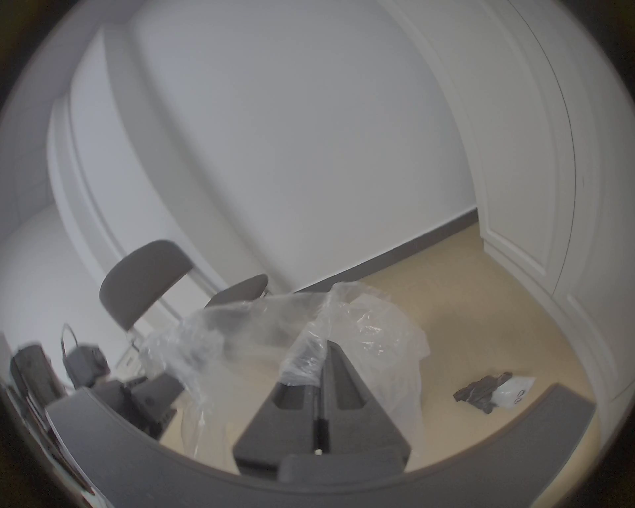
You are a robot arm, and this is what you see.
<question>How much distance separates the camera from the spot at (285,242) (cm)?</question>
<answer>About 87.8cm</answer>
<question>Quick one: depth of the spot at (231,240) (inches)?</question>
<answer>About 32.1in</answer>
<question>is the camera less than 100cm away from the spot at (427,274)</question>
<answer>Yes</answer>
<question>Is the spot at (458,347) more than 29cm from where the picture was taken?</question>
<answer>Yes</answer>
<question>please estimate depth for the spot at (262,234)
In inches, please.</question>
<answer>About 34.1in</answer>
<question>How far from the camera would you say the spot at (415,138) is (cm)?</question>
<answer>About 57.7cm</answer>
